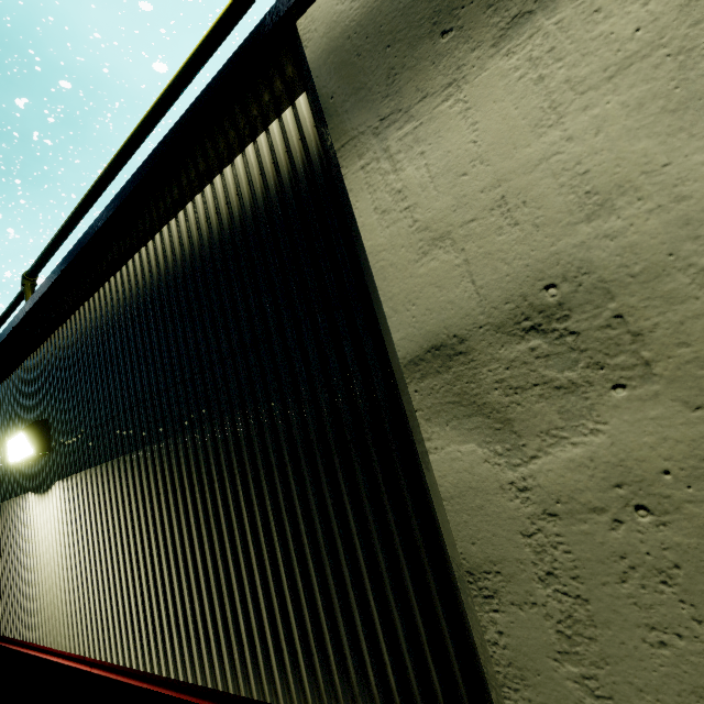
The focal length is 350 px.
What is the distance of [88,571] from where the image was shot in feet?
8.01

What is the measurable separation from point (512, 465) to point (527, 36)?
100cm

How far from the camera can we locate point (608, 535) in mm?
715

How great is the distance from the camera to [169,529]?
1924 mm

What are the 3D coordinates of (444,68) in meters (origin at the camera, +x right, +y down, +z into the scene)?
(0.25, -0.75, 0.93)

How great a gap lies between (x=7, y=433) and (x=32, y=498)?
0.89 meters

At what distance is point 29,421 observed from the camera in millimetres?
3158

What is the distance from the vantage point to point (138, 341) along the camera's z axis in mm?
2162

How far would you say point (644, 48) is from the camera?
706 millimetres

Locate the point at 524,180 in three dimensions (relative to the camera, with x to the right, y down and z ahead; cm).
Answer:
(40, -40, 82)

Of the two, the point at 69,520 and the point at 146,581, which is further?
the point at 69,520

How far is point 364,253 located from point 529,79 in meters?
0.56

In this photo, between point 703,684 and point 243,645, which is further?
point 243,645

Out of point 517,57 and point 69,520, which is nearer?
point 517,57

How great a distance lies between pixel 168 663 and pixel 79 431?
5.38 ft

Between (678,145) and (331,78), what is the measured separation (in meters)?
0.96

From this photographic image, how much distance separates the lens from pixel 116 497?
2258 millimetres

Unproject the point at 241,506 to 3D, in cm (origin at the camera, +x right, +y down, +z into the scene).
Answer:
(-51, 71, 162)

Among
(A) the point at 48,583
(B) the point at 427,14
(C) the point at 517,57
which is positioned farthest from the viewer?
(A) the point at 48,583

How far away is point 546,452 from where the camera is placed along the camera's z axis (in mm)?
779

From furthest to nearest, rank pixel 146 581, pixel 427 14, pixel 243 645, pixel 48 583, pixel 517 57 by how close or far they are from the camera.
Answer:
1. pixel 48 583
2. pixel 146 581
3. pixel 243 645
4. pixel 427 14
5. pixel 517 57

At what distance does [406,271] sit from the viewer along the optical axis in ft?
3.19

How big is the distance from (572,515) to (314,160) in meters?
1.47
